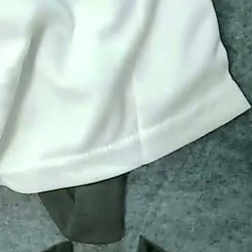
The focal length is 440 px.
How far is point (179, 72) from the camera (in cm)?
22.1
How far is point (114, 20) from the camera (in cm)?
20.5
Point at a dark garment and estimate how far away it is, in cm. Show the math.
Pixel: (86, 214)
Endpoints: (83, 186), (96, 243)
Size in pixels = sqrt((96 - 83)**2 + (243 - 186)**2) = 58 px
True size ~ 3.3 cm
Distance = focal length * true size / size in pixels = 440 * 3.3 / 58 = 25.0 cm
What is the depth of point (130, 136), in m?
0.231
